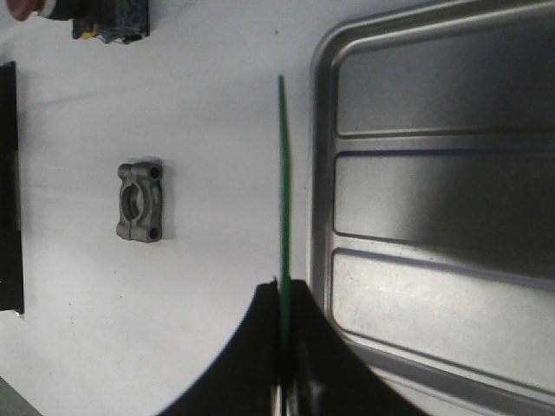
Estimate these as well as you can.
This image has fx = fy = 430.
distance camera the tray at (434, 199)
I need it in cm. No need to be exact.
16 centimeters.
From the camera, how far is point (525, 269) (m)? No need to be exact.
Maybe 0.15 meters.
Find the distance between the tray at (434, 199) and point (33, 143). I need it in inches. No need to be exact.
I get 16 inches.
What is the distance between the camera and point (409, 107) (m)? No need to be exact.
That's 0.17 meters.
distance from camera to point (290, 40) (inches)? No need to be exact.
Close to 8 inches.
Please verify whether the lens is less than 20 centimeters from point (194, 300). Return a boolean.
False
